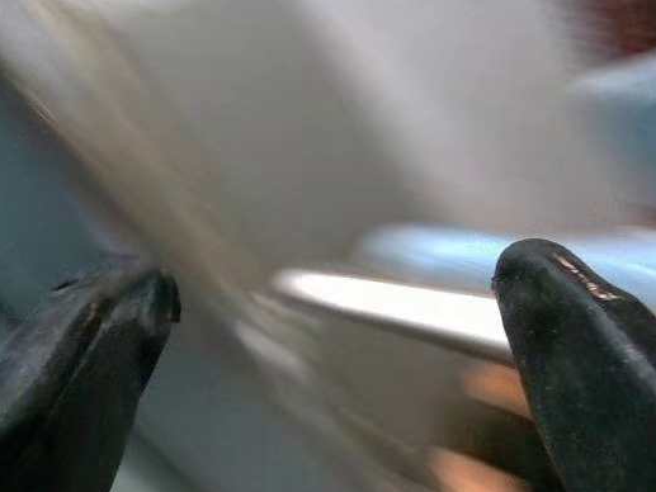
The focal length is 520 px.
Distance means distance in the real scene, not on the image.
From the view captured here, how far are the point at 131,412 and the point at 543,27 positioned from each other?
86.3 cm

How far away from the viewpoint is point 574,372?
0.250 feet

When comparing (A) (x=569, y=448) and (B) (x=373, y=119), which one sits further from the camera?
(B) (x=373, y=119)

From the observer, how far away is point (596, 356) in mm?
71

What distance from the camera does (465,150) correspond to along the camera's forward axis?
32.61 inches

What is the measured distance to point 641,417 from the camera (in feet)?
0.21

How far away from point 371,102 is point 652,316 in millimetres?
745

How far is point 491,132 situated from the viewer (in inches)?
32.82

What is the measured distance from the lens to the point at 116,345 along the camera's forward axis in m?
0.07

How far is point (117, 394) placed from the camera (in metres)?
0.08

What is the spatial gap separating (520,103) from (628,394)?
2.687ft

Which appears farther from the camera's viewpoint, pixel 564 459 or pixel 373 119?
pixel 373 119

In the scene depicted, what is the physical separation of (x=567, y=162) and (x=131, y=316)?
0.85m

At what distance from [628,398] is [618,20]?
0.92 metres

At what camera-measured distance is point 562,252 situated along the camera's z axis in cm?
9.0

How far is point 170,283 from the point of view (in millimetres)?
94

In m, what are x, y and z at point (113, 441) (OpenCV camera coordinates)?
(-0.032, 0.029, 0.076)

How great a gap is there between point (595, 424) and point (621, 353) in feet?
0.04

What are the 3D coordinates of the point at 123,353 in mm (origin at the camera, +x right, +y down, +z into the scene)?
(-31, 16, 77)

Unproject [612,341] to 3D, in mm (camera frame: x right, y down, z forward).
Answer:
(37, 13, 69)
